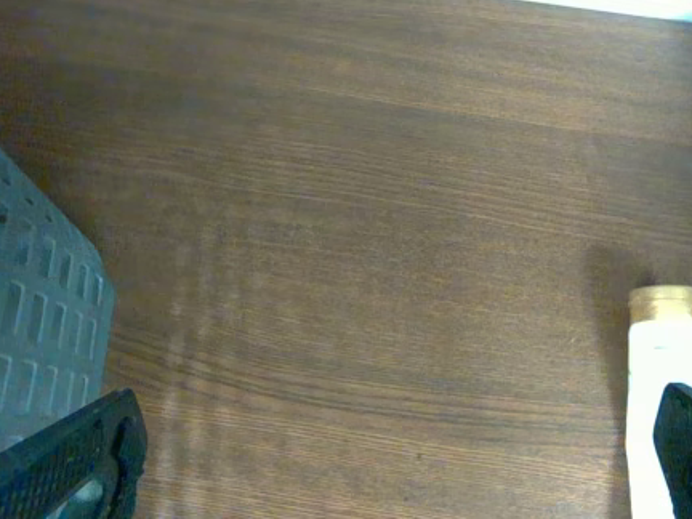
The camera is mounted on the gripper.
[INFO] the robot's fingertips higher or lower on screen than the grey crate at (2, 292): lower
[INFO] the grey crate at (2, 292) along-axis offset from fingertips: 15.2 centimeters
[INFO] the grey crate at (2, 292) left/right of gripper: left
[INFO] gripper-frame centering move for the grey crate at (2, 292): 20.6 centimeters left and 7.2 centimeters down
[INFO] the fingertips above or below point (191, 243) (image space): below
